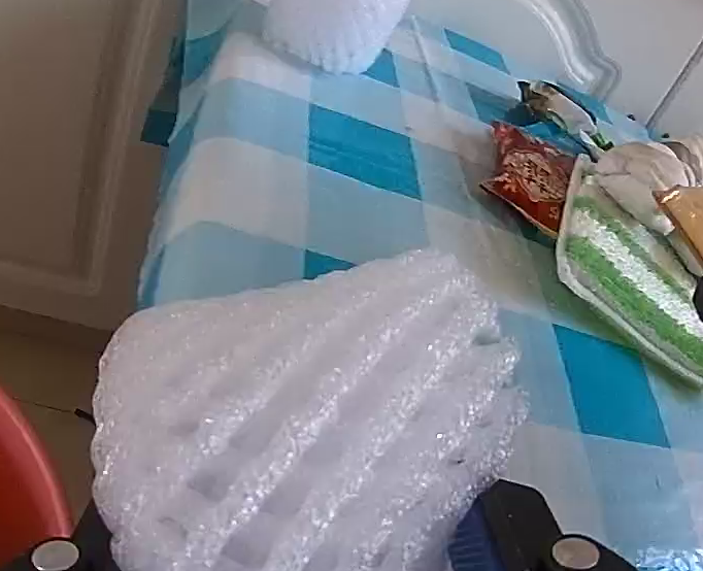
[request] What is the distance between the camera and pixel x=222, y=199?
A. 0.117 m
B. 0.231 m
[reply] B
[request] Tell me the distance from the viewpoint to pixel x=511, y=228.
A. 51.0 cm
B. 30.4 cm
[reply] B
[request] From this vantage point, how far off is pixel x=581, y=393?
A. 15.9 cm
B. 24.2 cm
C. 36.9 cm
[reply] B
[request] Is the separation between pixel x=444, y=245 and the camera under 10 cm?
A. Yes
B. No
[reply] B
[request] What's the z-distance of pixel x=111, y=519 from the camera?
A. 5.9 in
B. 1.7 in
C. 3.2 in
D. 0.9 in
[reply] C
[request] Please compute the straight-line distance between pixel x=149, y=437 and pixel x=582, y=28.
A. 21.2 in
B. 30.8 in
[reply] A
